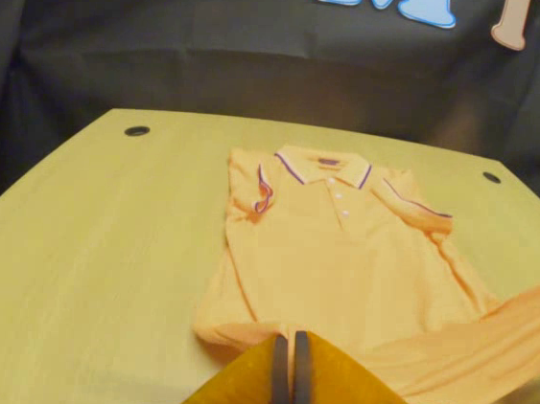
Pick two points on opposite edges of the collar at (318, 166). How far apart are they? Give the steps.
Actual size ≈ 17.4 cm
Edge pixels: (282, 162), (369, 173)
Size in pixels = √((369 − 282)² + (173 − 162)²) = 88 px
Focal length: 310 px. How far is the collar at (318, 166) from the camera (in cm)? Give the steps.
Distance from the camera = focal length × actual size / size in pixels = 310 × 17.4 / 88 = 61.3 cm
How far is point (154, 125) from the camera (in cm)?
68.8
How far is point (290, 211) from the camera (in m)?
0.464
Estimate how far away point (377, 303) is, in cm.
32.7
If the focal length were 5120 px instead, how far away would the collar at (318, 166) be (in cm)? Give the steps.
Distance from the camera = focal length × actual size / size in pixels = 5120 × 17.4 / 88 = 1012.4 cm
